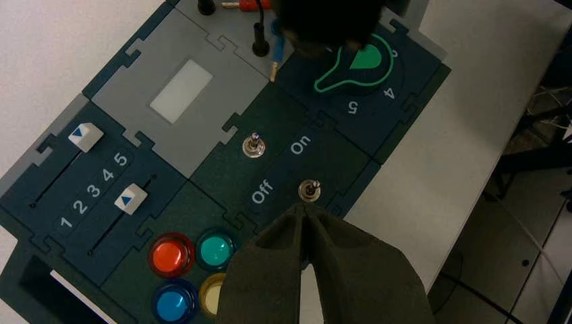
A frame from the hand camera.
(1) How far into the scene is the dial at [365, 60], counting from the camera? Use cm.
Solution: 21.3
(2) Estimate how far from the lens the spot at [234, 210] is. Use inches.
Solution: 8.7
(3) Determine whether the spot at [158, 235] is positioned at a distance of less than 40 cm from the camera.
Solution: yes
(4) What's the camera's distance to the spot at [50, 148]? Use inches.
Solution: 8.9
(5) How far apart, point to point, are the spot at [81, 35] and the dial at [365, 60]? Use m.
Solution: 0.321
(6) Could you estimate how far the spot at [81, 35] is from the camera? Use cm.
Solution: 32.9
